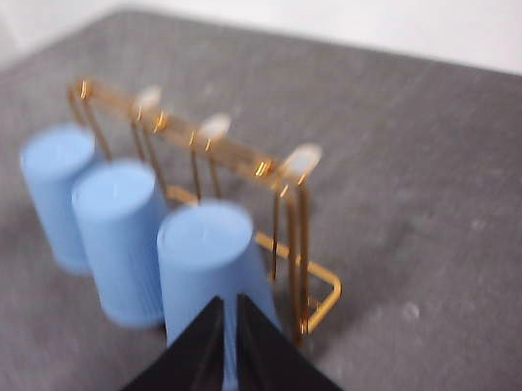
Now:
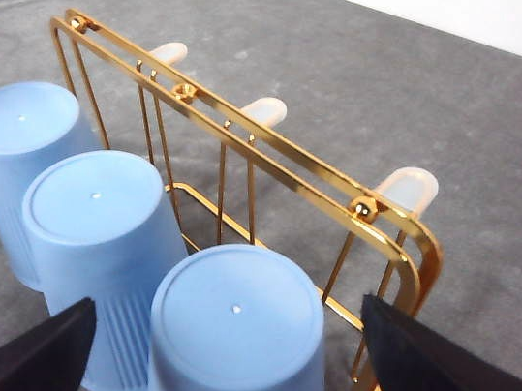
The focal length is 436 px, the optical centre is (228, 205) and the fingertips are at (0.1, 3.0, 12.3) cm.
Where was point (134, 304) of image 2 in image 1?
[147, 251]
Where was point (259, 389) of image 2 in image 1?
[216, 267]
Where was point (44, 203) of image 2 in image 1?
[85, 198]
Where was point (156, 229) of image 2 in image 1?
[154, 209]
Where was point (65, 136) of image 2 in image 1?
[89, 162]
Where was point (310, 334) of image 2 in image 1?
[244, 237]
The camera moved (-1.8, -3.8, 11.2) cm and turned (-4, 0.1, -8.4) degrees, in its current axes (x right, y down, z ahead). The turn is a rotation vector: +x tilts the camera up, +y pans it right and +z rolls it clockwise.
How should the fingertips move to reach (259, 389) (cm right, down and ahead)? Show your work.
Match in image 1: (216, 267)
Lens distortion: small
With the camera's turn undone = (216, 267) rotated by (4, -0.1, 8.4) degrees = (209, 234)
Shift in y = 234 - 389 = -155 px
Pixels from centre = 234 - 205 = 29 px
Depth = (focal length × move down - pixels from centre × move ahead) / shift = (436 × (-3.8) - 29 × 11.2) / (-155) = (-1656.8 - 324.8) / (-155) = -1981.6 / (-155) = 12.8 cm
Right of the camera = (x - centre x) × depth / focal length = (259 - 228) × 12.8 / 436 = 0.9 cm
Down from the camera = (y - centre y) × depth / focal length = (389 - 205) × 12.8 / 436 = 5.4 cm
Offset = (right, down, depth) - fingertips = (0.9, 5.4, 12.8) - (0.1, 3.0, 12.3) = (0.8, 2.4, 0.5) cm
Between the fingers? no
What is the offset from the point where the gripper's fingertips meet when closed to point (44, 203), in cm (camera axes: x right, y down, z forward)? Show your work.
Match in image 1: (85, 198)
Lens distortion: small
With the camera's turn undone = (85, 198) rotated by (4, -0.1, 8.4) degrees = (88, 147)
Shift in y = 147 - 203 = -56 px
Pixels from centre = 147 - 205 = -58 px
Depth = (focal length × move down - pixels from centre × move ahead) / shift = (436 × (-3.8) - (-58) × 11.2) / (-56) = (-1656.8 - (-649.6)) / (-56) = -1007.2 / (-56) = 18.0 cm
Right of the camera = (x - centre x) × depth / focal length = (44 - 228) × 18.0 / 436 = -7.6 cm
Down from the camera = (y - centre y) × depth / focal length = (203 - 205) × 18.0 / 436 = -0.1 cm
Offset = (right, down, depth) - fingertips = (-7.6, -0.1, 18.0) - (0.1, 3.0, 12.3) = (-7.7, -3.1, 5.7) cm
Between the fingers? no
